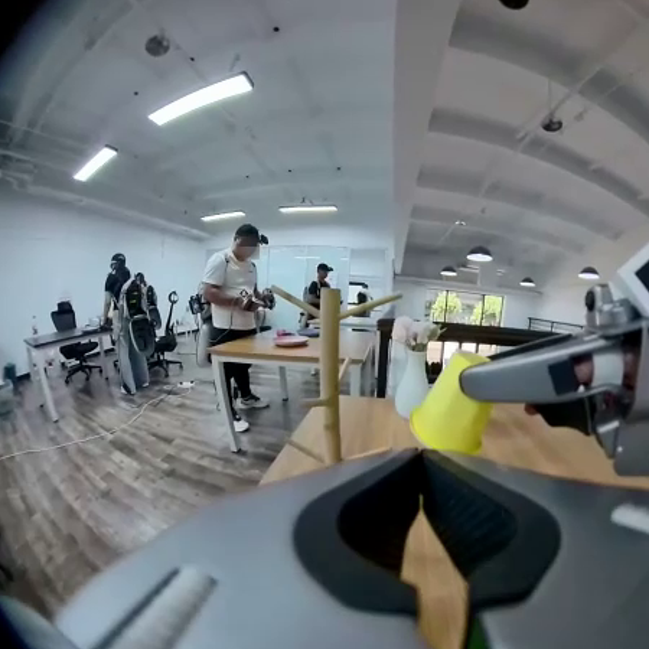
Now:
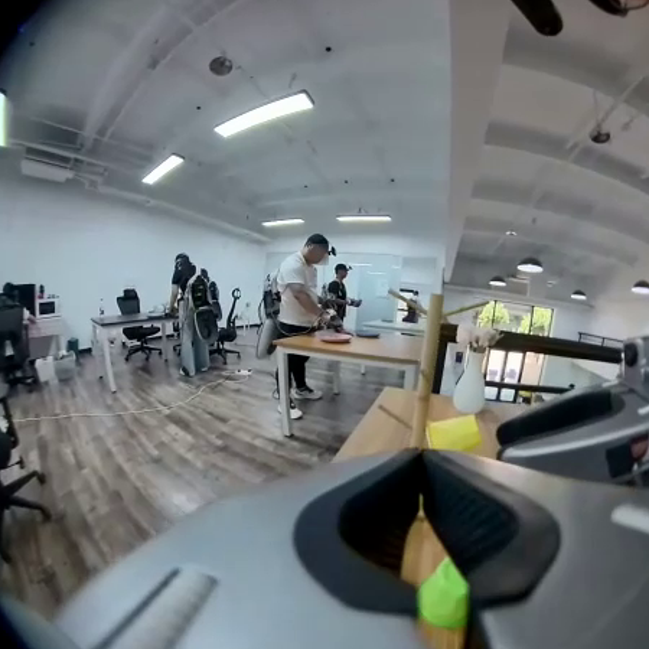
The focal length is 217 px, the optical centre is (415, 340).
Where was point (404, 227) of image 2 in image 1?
[351, 217]
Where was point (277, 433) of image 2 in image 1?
[224, 449]
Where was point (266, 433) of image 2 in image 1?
[212, 450]
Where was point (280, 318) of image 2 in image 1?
[213, 321]
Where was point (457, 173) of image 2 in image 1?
[401, 159]
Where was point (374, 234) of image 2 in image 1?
[320, 225]
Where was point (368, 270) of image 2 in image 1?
[315, 263]
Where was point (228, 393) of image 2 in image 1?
[171, 409]
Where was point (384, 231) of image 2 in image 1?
[330, 222]
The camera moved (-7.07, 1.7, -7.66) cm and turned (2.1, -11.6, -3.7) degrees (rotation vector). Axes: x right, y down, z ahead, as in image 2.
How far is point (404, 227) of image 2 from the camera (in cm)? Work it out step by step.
In image 1: (351, 217)
Lens distortion: too large to triangulate
Depth ≈ 503.2 cm
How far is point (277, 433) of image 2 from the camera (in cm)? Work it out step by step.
In image 1: (224, 449)
Lens distortion: too large to triangulate
Depth ≈ 148.4 cm
